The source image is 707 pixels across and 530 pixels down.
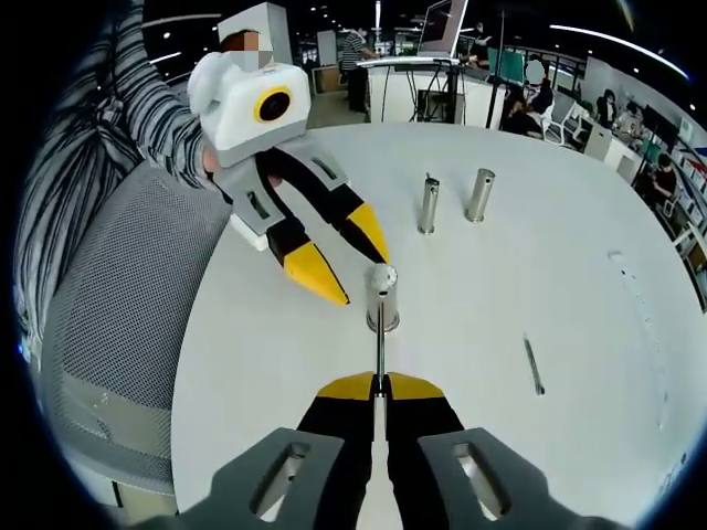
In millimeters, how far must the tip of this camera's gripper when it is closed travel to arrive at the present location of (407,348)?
54

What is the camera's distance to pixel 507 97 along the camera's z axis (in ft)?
4.819

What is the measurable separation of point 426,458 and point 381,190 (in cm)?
29.7

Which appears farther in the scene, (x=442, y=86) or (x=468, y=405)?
(x=442, y=86)

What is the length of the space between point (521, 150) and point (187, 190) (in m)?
0.656

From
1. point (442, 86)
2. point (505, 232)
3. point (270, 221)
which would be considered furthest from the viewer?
point (442, 86)

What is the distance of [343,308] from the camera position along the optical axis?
197 millimetres

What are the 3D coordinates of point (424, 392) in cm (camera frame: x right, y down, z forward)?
(2.3, 5.0, 8.2)

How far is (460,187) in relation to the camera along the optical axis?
0.982 feet

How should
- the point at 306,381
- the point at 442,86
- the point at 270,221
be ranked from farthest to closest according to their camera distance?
the point at 442,86
the point at 306,381
the point at 270,221

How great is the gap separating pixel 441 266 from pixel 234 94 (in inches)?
8.58

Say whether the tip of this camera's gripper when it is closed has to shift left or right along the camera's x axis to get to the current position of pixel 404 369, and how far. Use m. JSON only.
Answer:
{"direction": "right", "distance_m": 0.023}

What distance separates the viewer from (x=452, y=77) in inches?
21.44

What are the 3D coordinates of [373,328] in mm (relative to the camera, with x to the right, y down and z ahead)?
(4, 48, 182)

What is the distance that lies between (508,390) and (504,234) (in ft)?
0.579

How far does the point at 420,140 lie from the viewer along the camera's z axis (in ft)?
1.330

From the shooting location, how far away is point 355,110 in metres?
2.872

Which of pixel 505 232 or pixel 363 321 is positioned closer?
pixel 363 321

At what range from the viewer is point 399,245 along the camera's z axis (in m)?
0.236

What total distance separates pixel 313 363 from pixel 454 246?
17.8 cm

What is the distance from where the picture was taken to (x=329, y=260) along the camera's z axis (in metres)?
0.230

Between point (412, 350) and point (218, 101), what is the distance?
222 millimetres

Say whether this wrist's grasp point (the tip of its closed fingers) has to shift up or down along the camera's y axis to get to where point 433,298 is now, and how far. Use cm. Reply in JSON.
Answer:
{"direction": "up", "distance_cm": 3.6}

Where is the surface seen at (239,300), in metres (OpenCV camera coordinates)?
(-0.129, 0.032, 0.205)

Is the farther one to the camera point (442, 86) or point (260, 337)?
point (442, 86)

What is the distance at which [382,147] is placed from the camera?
387 mm

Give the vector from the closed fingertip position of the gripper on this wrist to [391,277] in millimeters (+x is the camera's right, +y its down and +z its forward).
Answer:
(9, -57, 10)
